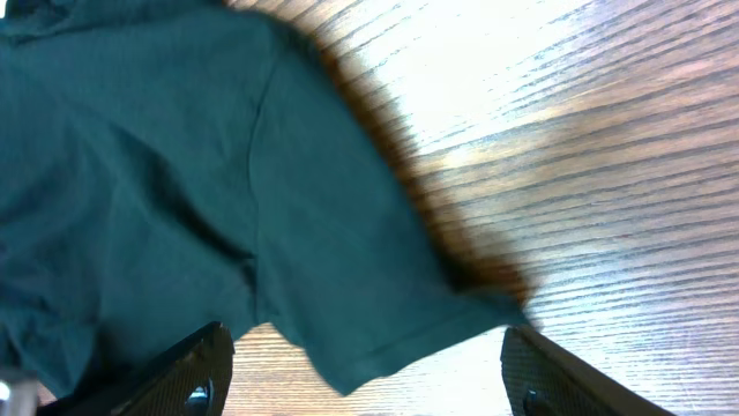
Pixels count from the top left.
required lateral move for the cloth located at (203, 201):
Left
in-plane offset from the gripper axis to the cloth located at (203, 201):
10 centimetres to the left, 2 centimetres down
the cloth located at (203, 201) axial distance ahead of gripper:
14 centimetres
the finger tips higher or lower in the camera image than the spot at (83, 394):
Higher
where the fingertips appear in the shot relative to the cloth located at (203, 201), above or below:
Below
